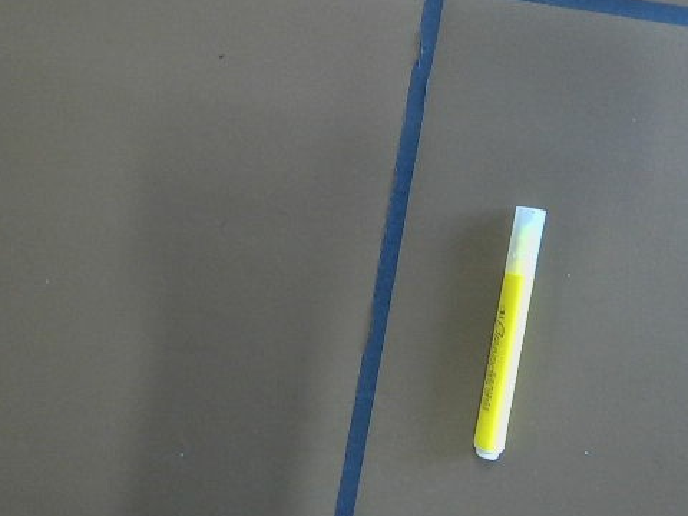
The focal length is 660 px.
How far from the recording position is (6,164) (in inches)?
14.82

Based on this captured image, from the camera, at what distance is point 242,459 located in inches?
14.59

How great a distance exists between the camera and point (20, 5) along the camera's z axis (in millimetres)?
372

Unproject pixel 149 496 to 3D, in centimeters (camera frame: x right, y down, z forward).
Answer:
(-10.6, 13.1, 37.7)

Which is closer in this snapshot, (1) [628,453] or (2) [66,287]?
(1) [628,453]

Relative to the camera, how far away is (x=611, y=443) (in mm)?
350

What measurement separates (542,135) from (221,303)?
19.6 centimetres

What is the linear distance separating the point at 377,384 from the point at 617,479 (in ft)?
0.45

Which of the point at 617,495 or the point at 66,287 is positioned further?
the point at 66,287

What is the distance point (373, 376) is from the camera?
361 mm

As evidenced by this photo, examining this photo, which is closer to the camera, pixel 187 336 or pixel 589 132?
pixel 589 132

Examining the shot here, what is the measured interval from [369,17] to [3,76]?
0.21m

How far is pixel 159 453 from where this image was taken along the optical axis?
1.230 ft

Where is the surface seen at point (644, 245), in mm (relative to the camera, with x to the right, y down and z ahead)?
(159, -6, 344)

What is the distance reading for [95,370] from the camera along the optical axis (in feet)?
1.24

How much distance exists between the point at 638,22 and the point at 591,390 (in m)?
0.20

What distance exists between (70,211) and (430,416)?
227mm

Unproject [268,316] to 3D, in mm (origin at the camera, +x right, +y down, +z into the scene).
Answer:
(-41, 31, 366)

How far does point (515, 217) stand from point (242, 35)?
0.18 meters

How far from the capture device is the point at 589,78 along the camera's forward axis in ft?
1.12

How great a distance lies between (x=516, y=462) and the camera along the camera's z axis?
0.36 m
